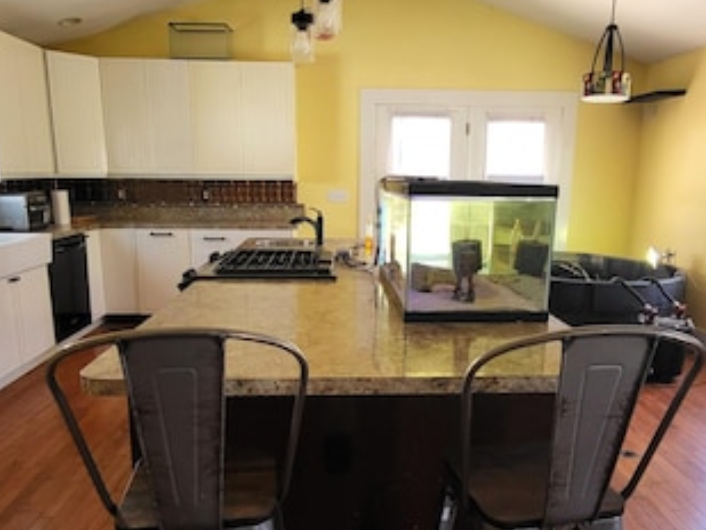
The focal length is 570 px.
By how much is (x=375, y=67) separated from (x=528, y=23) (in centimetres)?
138

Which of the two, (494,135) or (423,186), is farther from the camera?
(494,135)

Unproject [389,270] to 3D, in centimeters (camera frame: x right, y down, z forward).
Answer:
(13, 2, 197)

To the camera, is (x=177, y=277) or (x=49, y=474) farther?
(x=177, y=277)

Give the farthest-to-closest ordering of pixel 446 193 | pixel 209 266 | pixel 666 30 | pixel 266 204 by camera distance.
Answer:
pixel 266 204 > pixel 666 30 > pixel 209 266 > pixel 446 193

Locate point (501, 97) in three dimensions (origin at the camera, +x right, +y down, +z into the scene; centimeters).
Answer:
(133, -148, 512)

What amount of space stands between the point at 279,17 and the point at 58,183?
2.42 meters

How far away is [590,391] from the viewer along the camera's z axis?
97 cm

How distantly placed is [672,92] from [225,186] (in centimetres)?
377

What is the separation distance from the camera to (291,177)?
4.97 metres

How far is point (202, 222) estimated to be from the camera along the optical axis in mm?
4801

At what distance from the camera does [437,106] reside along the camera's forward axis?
515cm

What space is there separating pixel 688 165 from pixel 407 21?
2607 millimetres

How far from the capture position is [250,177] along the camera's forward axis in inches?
195

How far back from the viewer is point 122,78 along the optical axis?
4768mm

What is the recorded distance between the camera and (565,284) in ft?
12.5

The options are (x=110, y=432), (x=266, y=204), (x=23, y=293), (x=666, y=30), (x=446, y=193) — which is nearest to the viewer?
(x=446, y=193)

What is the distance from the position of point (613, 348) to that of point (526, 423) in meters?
0.61

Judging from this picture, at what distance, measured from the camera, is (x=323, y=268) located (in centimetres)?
229

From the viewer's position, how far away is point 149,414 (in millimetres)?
938

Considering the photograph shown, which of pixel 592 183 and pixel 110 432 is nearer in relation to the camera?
pixel 110 432

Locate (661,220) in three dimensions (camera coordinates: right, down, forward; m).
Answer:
(2.65, -0.37, 4.86)

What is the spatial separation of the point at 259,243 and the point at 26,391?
1.78 m
